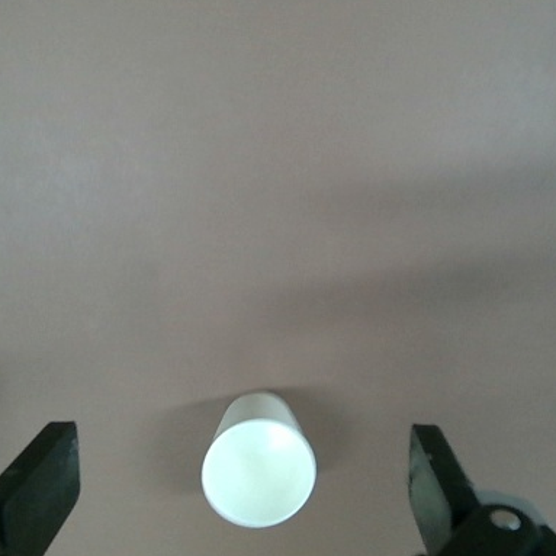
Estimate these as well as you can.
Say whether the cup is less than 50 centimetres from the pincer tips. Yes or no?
yes
